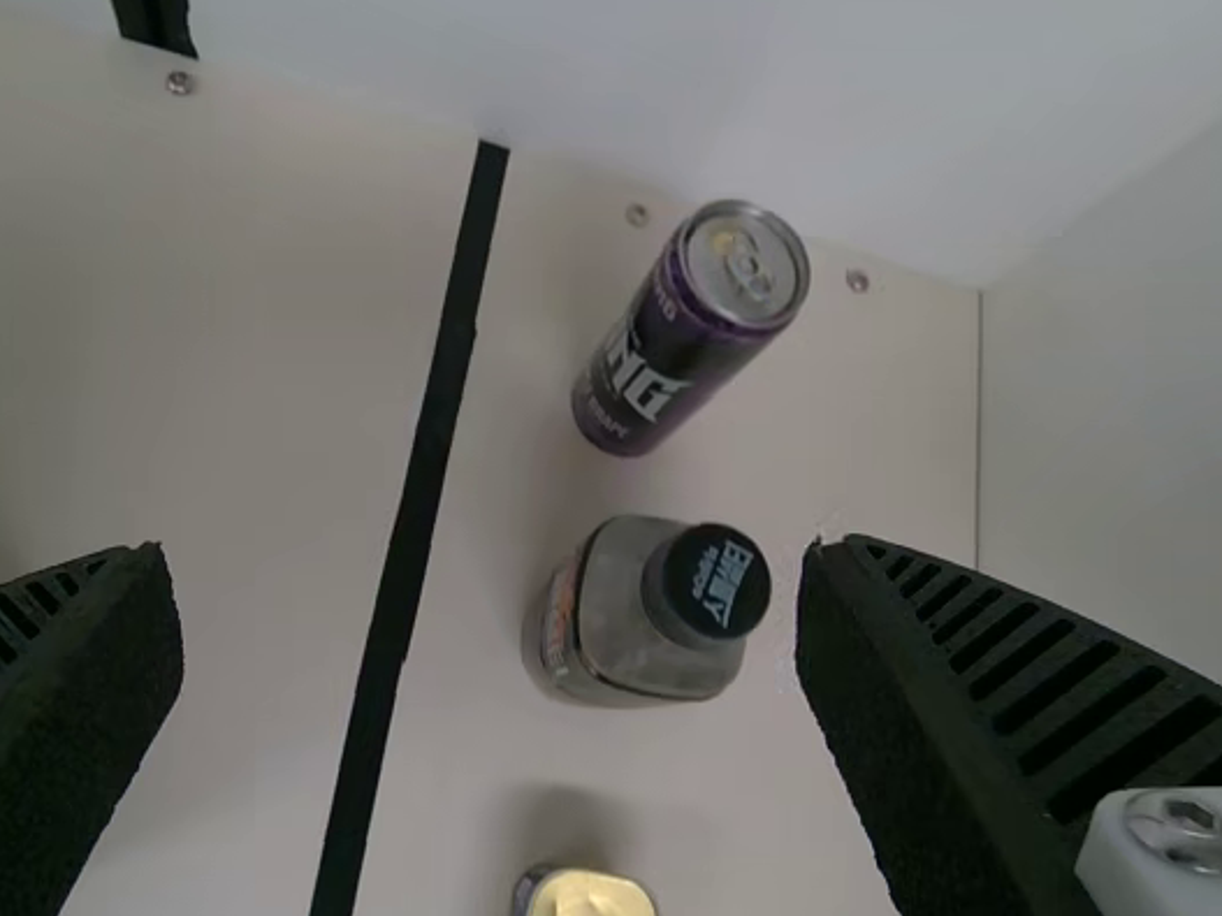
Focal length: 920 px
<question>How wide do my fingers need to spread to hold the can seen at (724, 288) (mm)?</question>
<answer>51</answer>
